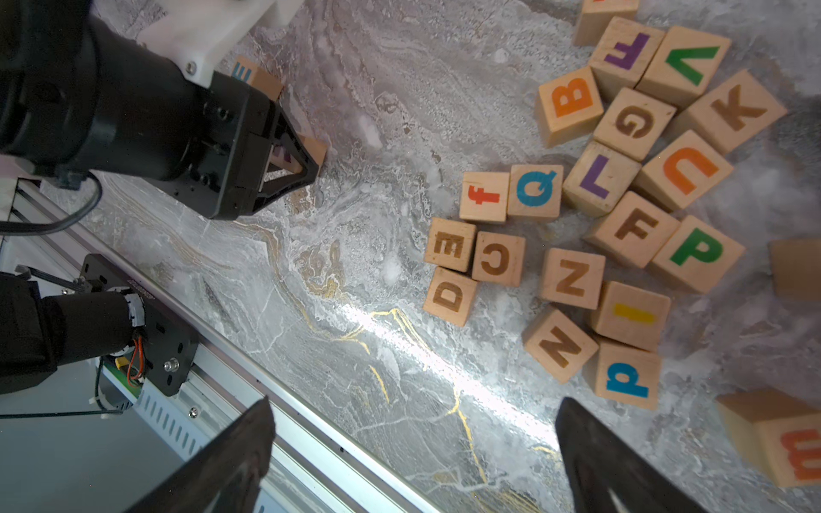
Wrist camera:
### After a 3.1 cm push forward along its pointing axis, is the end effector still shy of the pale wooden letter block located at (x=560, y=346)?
yes

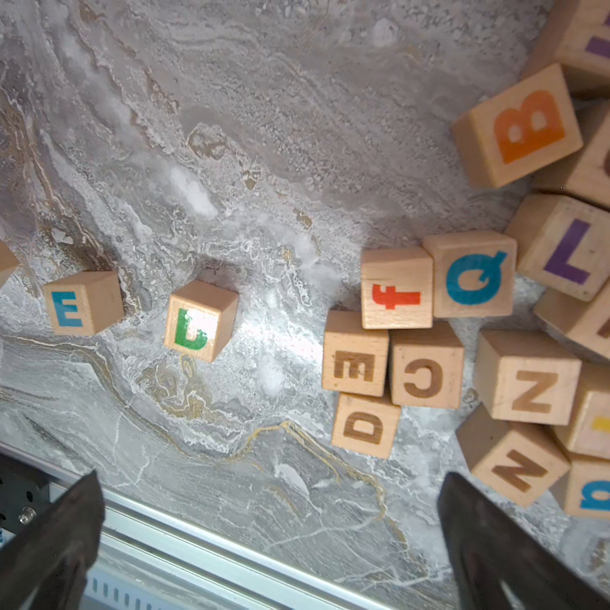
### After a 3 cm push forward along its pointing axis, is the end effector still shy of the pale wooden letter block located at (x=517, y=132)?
yes

